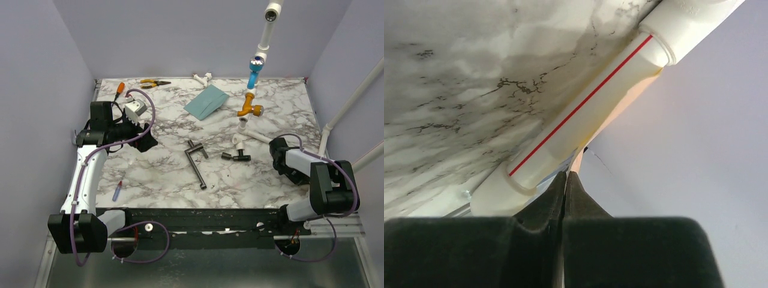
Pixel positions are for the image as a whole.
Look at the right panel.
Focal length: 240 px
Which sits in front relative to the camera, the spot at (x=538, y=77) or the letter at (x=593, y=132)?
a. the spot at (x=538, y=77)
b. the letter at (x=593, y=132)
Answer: a.
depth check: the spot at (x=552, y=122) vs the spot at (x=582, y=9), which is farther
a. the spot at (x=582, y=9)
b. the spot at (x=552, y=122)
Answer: b.
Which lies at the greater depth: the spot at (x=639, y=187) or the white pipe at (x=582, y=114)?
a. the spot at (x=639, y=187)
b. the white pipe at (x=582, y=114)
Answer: a.
